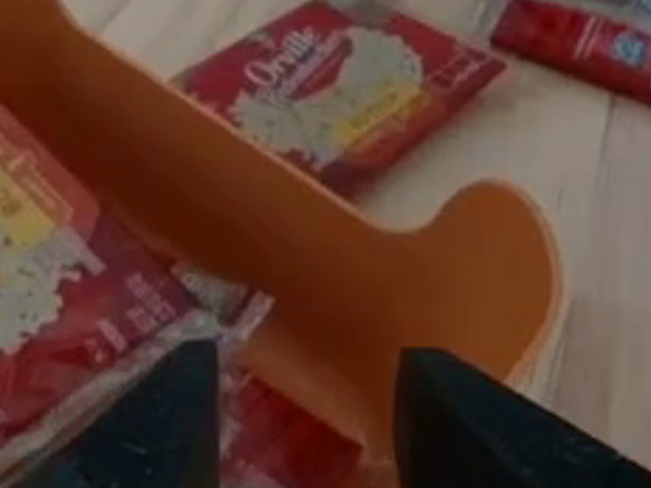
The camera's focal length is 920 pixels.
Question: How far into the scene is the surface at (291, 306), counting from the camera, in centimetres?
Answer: Roughly 33.3 centimetres from the viewpoint.

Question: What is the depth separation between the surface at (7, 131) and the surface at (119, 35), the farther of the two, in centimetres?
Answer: Approximately 16.5 centimetres.

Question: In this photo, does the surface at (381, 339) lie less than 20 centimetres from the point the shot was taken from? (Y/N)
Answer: N

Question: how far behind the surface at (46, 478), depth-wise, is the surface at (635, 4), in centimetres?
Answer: The surface at (635, 4) is farther by 45.8 centimetres.

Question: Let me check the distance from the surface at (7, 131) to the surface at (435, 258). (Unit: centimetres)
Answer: Just about 14.6 centimetres.

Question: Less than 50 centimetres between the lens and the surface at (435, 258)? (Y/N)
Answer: Y

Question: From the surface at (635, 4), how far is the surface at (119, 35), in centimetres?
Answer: The distance is about 28.8 centimetres.

